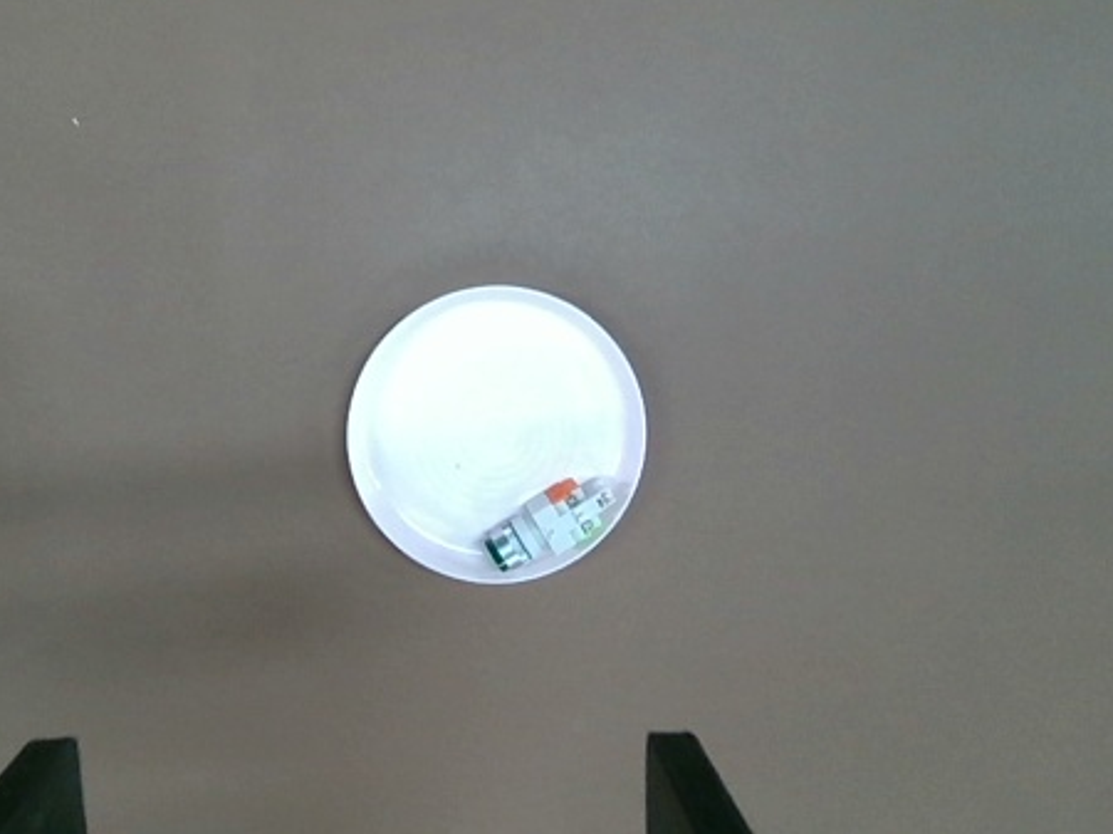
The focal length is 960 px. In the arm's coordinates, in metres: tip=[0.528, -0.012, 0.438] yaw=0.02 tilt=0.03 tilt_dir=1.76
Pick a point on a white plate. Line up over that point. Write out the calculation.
White plate: at (498, 394)
Where the gripper would land: (408, 438)
Gap right in the picture ≈ 0.058 m
Gap up in the picture ≈ 0.027 m
Picture right, in the arm's axes = (cos(yaw), sin(yaw)) = (cos(0.02), sin(0.02)) = (1.000, 0.020)
Picture up, in the arm's axes = (-sin(yaw), cos(yaw)) = (-0.020, 1.000)
Move = gap right * picture right + gap up * picture up = 0.058 * (1.000, 0.020) + 0.027 * (-0.020, 1.000) = (0.057, 0.028) m
Goal = tip + move = (0.528, -0.012) + (0.057, 0.028) = (0.585, 0.016) m
Distance to move = sqrt(0.057^2 + 0.028^2) = 0.064 m
Already lined up (within 0.02 m)? 0.064 >= 0.02, so no
